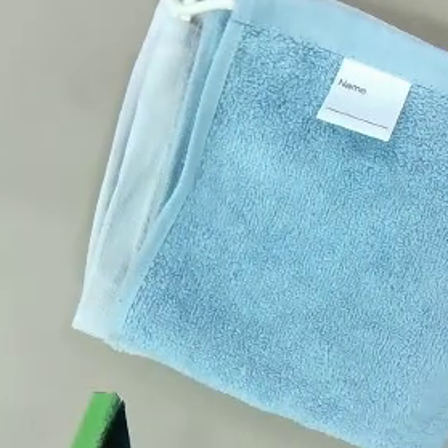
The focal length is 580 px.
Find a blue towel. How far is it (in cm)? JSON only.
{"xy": [341, 228], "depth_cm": 25.5}
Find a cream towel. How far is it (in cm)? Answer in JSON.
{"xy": [124, 211], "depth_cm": 26.3}
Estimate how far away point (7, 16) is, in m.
0.29
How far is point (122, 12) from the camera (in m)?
0.28
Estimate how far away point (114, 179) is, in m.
0.29
